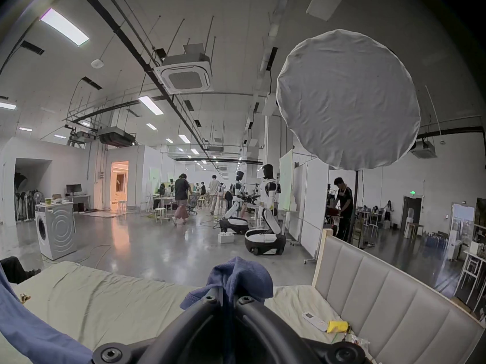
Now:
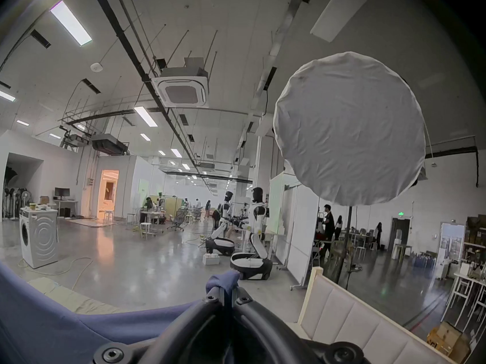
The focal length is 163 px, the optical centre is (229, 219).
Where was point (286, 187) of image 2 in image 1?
[296, 165]
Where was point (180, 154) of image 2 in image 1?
[188, 140]
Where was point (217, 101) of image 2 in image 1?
[221, 84]
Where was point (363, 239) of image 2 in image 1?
[375, 217]
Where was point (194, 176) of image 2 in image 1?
[203, 161]
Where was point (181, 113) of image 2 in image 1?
[186, 99]
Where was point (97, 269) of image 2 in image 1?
[115, 254]
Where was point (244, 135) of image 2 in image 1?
[251, 116]
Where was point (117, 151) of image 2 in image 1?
[125, 142]
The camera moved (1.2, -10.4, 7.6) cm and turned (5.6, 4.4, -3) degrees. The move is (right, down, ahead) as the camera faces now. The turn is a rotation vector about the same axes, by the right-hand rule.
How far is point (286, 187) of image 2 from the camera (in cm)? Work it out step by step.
In image 1: (296, 165)
Lens distortion: too large to triangulate
Estimated depth ≈ 398.4 cm
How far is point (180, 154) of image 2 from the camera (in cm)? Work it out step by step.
In image 1: (188, 140)
Lens distortion: too large to triangulate
Estimated depth ≈ 679.3 cm
